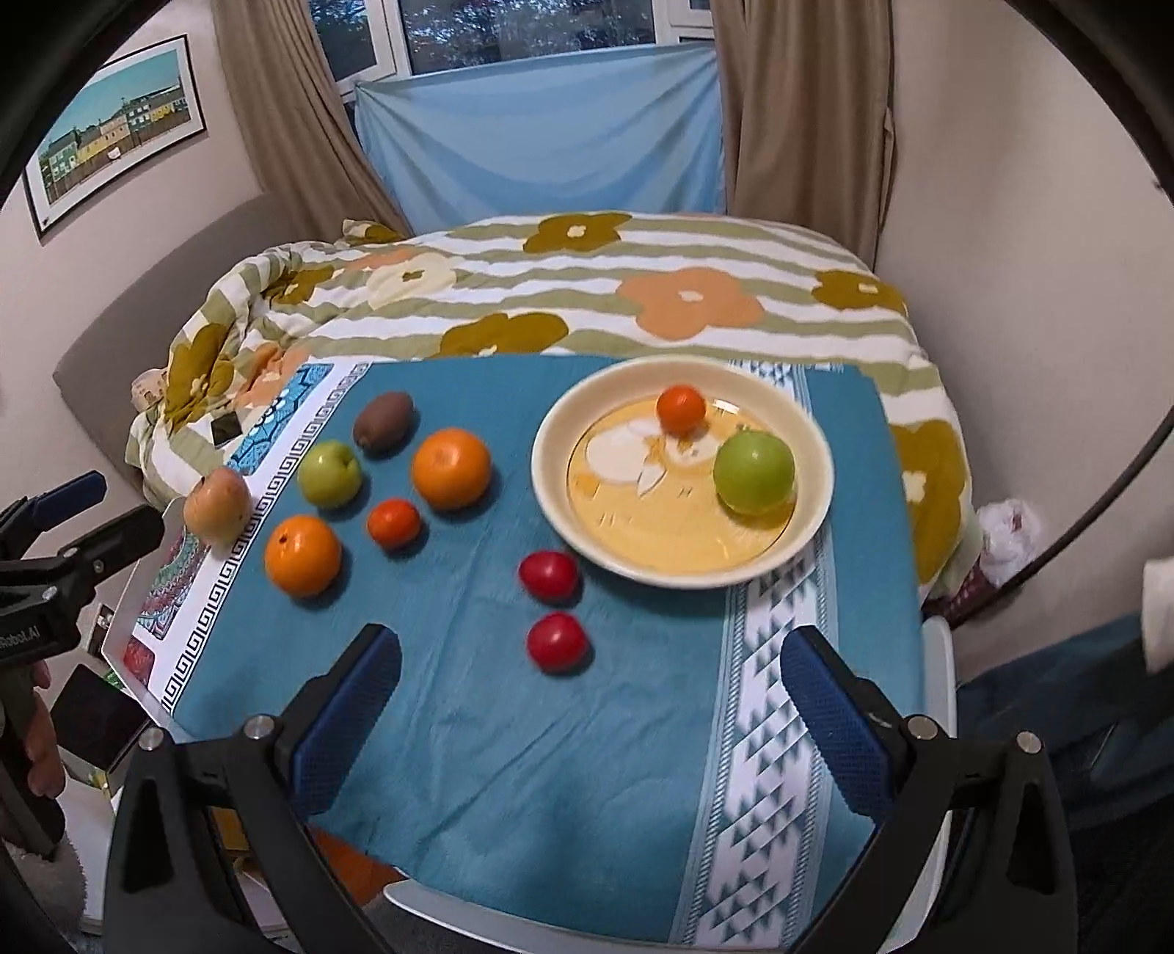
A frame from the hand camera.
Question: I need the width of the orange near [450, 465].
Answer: about 0.055 meters

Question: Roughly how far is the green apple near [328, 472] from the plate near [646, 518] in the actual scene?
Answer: about 0.236 meters

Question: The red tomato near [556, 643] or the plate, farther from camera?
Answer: the plate

